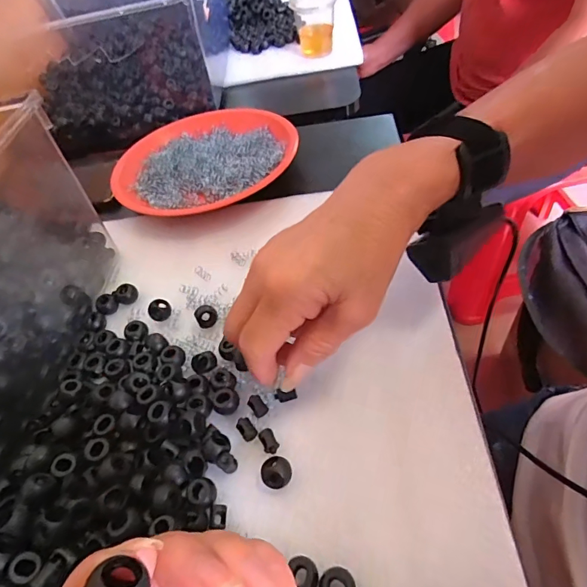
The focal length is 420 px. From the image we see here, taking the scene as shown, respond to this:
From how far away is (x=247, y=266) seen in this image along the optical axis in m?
0.361

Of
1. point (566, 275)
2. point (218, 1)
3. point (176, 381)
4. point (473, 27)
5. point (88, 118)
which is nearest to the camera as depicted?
point (176, 381)

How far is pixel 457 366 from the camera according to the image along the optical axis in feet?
0.926

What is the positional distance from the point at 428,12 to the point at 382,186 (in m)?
0.946

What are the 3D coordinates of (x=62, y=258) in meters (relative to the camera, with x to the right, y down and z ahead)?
(-0.183, -0.028, 0.334)

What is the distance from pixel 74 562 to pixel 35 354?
148 millimetres

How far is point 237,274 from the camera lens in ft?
1.168

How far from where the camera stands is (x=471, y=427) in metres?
0.256

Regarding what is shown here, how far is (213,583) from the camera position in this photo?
0.130 metres

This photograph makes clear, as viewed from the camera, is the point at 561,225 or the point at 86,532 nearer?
the point at 86,532

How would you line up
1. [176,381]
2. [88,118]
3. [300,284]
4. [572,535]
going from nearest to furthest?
[300,284] → [176,381] → [572,535] → [88,118]

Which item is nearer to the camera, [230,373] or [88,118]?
[230,373]

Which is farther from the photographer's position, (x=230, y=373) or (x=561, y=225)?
(x=561, y=225)

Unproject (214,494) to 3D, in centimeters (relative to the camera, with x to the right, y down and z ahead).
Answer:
(-4.7, 11.8, 24.9)

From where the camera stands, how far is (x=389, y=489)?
9.72 inches

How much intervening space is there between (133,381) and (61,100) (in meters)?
0.488

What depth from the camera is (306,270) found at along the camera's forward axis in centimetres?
21.1

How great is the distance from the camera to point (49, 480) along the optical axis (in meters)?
0.241

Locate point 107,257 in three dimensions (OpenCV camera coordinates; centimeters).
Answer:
(-17.0, -3.3, 38.6)

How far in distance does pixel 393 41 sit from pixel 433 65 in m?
0.108

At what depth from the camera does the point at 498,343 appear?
1.130 m

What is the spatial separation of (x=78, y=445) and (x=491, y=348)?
3.641ft

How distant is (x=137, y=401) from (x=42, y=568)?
0.318 feet
